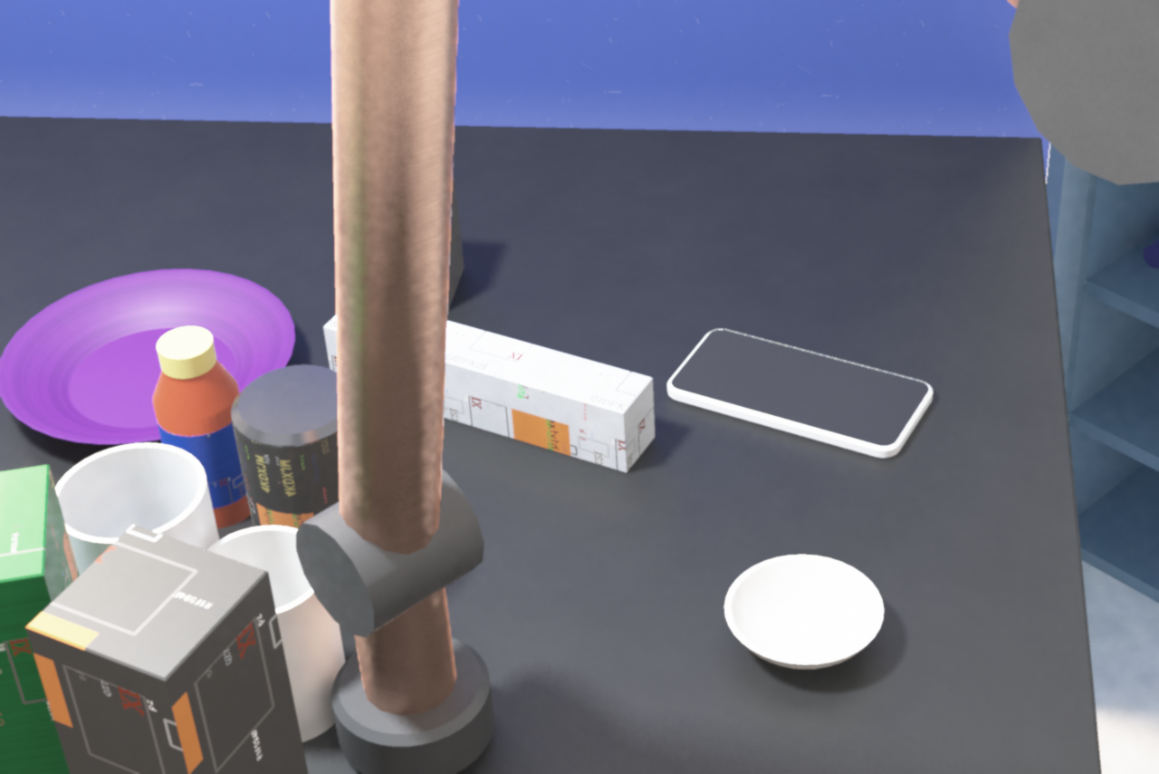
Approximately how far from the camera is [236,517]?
1128mm

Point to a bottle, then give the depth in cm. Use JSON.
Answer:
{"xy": [201, 416], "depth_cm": 108.1}

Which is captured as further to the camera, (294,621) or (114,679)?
(294,621)

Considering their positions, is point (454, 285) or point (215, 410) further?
point (454, 285)

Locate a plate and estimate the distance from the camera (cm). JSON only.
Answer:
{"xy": [112, 354], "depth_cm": 126.1}

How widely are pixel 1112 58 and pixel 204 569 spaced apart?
44.1 cm

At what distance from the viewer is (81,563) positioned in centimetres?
96.3

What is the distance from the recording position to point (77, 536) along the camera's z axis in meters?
0.952

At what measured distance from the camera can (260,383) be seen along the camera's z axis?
1.029 meters

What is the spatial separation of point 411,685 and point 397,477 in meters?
0.136

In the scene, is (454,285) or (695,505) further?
(454,285)

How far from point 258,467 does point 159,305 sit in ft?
1.035

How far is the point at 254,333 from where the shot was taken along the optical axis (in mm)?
1258

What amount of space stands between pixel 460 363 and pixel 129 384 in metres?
0.221

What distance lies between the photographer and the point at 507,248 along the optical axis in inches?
52.84

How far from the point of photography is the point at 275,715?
82.0 centimetres

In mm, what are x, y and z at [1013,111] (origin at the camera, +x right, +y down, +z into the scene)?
(317, -201, 1459)

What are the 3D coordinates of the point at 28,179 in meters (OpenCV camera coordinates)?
(-0.400, -0.150, 1.449)

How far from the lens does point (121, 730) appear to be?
2.554 feet
